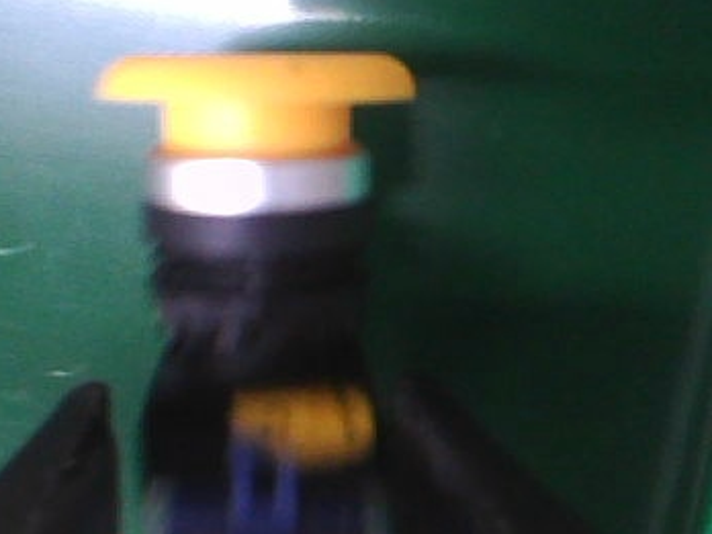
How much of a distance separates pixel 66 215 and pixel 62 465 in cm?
8.2

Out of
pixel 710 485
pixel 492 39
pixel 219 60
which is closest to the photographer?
pixel 219 60

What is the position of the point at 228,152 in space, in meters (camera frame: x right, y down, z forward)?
(-0.013, -0.012, 0.105)

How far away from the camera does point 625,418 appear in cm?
17.1

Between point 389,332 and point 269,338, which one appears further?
point 389,332

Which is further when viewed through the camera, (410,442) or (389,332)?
(389,332)

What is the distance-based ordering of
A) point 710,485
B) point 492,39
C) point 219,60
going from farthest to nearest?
point 710,485
point 492,39
point 219,60

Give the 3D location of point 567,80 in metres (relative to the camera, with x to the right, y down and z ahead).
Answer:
(0.032, -0.029, 0.157)

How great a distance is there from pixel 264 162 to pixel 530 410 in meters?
0.08

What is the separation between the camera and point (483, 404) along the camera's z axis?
0.561ft

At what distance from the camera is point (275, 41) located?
0.513 feet

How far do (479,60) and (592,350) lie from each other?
50 millimetres

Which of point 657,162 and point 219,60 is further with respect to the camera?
point 657,162

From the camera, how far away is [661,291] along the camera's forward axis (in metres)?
0.17

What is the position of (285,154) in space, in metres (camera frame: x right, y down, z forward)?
(-0.007, -0.012, 0.106)

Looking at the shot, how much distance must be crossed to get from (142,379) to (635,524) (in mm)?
85

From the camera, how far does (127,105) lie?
0.16 m

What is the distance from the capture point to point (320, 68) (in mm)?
105

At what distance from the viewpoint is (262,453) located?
10.9 centimetres

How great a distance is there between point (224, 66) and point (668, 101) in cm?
8.2

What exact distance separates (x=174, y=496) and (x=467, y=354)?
0.230 feet

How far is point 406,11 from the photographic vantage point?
155 millimetres

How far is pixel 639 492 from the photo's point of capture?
174 mm
